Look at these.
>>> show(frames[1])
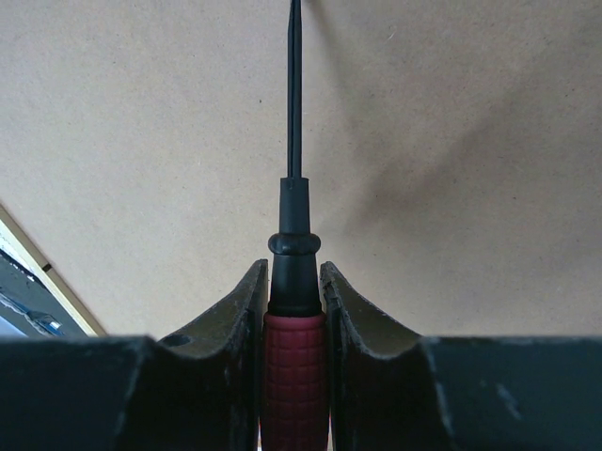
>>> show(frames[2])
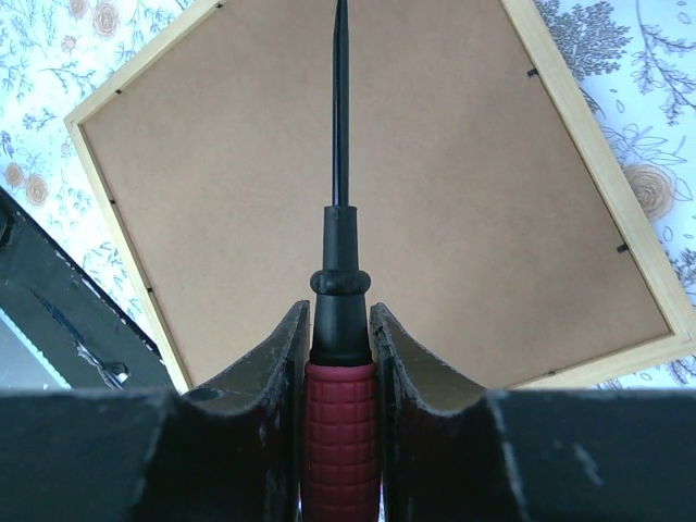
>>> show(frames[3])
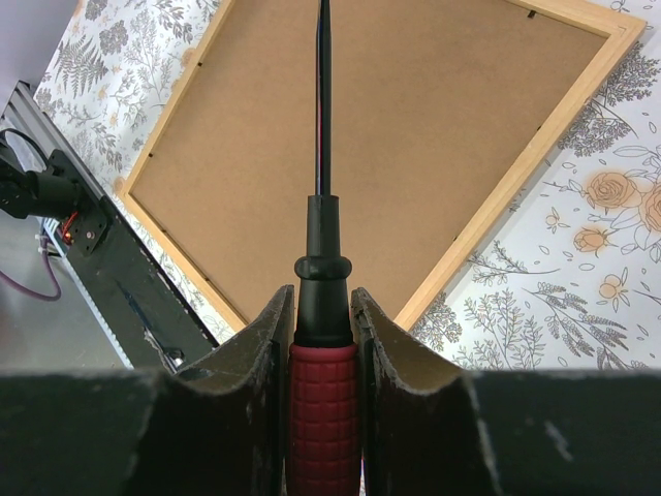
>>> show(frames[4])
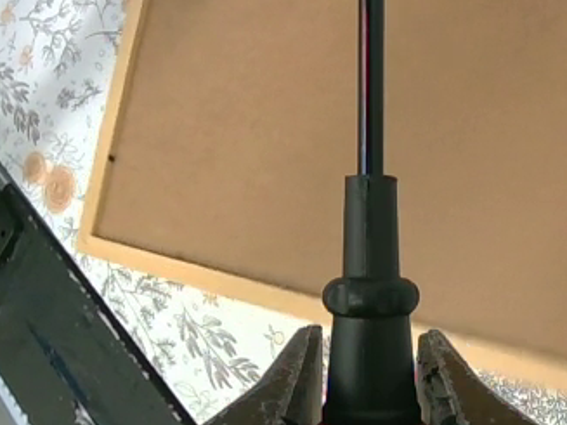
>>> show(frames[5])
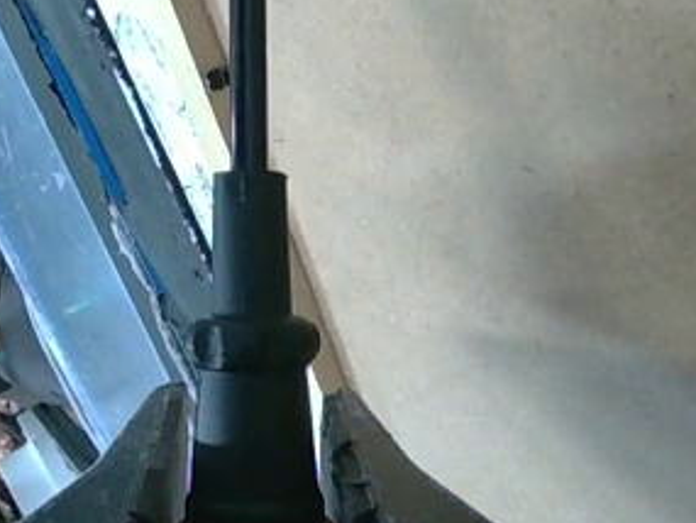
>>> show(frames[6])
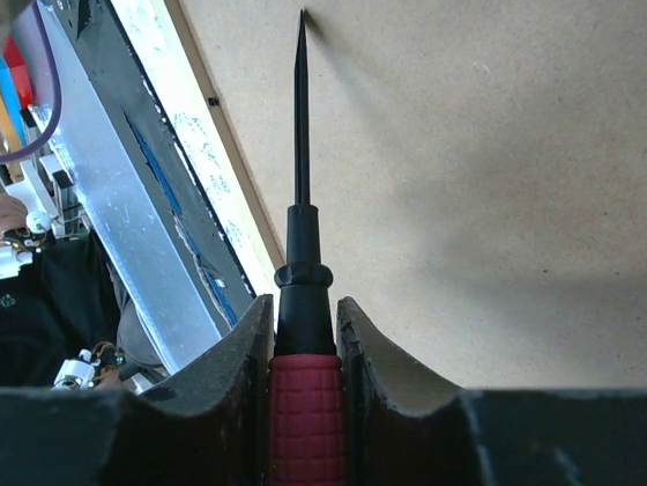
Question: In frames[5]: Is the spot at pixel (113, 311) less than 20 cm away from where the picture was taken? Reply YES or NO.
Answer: NO

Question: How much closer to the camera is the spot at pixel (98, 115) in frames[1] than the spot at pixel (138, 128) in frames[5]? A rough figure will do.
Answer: 10 cm

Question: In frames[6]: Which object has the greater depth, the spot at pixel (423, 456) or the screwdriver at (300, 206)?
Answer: The screwdriver at (300, 206)

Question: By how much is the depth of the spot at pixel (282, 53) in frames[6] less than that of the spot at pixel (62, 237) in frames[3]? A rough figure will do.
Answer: 44 cm

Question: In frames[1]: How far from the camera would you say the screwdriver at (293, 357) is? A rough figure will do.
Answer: Around 11 cm

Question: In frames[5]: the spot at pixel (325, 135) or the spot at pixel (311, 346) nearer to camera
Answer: The spot at pixel (311, 346)

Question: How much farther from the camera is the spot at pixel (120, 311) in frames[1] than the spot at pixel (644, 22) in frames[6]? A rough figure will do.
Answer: 20 cm

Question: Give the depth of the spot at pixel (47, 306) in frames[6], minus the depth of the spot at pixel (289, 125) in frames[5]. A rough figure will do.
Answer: 82 cm

